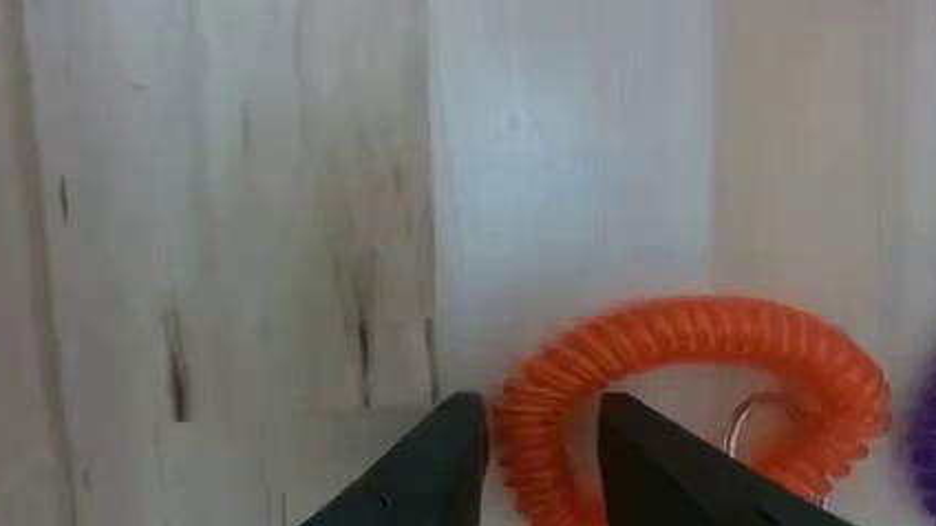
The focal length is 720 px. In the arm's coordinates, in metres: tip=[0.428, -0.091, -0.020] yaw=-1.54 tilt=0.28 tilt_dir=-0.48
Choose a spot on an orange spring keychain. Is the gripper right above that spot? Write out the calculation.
Orange spring keychain: at (689, 337)
Going straight down, the gripper lands at: (541, 415)
Gap right in the image ≈ 0.016 m
Gap up in the image ≈ 0.015 m
Image right, in the arm's axes = (cos(yaw), sin(yaw)) = (cos(-1.54), sin(-1.54)) = (0.031, -1.000)
Image up, in the arm's axes = (-sin(yaw), cos(yaw)) = (1.000, 0.031)
Move = gap right · image right + gap up · image up = 0.016 · (0.031, -1.000) + 0.015 · (1.000, 0.031) = (0.015, -0.016) m
New position = tip + move = (0.428, -0.091) + (0.015, -0.016) = (0.443, -0.107) m
Distance to move = √(0.015² + (-0.016)²) = 0.022 m
Lined up (within 0.02 m)? 0.022 ≥ 0.02, so no
